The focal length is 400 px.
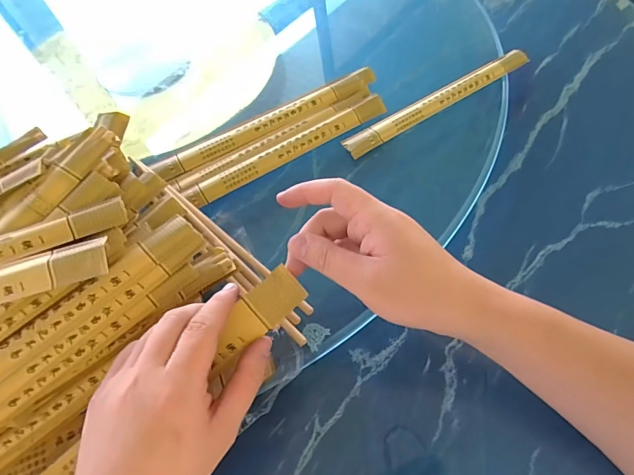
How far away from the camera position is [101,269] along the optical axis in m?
0.287

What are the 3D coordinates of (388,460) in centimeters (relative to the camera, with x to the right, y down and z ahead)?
(5.7, 17.5, 30.8)

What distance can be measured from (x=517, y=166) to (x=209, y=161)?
345 millimetres

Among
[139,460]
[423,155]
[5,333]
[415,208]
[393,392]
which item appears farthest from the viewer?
[423,155]

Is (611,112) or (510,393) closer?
(510,393)

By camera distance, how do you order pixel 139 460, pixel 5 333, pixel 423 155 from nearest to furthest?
pixel 139 460 → pixel 5 333 → pixel 423 155

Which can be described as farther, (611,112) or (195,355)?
(611,112)

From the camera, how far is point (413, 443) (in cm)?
31.1

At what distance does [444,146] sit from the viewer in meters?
0.438

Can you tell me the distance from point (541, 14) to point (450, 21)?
155mm

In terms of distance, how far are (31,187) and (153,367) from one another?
0.185 metres

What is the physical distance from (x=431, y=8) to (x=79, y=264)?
22.18 inches

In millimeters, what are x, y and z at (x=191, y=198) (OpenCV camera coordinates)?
(-124, -40, 420)

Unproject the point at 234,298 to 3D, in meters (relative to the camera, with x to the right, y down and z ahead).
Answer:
(-0.056, 0.043, 0.288)

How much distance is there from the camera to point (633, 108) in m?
0.456

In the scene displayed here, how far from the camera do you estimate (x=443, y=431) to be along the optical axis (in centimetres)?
31.1

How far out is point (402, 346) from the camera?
1.150 feet

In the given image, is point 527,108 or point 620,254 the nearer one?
point 620,254

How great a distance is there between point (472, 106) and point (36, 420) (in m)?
0.493

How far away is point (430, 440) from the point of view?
0.310 metres

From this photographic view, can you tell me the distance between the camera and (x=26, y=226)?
0.314 meters

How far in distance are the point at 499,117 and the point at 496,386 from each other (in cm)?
28.8

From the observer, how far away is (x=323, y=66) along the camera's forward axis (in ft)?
1.864
